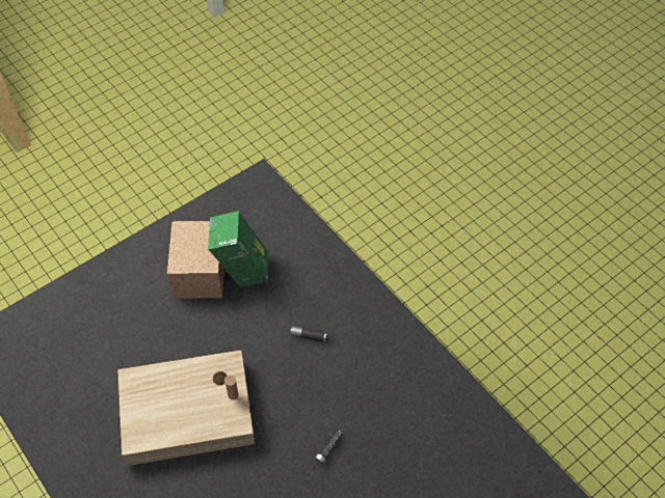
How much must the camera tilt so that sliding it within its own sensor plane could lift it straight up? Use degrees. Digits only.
56
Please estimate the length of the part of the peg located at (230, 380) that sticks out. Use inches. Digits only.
2
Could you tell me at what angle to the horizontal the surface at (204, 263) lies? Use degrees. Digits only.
0
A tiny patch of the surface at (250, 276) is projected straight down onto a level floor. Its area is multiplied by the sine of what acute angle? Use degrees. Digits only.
0
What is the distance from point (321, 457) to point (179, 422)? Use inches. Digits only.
7
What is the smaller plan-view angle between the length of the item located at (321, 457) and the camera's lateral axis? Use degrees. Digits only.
54
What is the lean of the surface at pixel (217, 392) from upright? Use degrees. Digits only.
90
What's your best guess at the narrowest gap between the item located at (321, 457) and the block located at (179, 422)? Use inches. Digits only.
3
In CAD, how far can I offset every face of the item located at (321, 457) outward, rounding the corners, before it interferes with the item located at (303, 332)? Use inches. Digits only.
5
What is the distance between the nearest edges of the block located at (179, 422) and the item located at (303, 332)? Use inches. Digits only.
3
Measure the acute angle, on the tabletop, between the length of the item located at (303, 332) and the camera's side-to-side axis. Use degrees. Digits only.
12
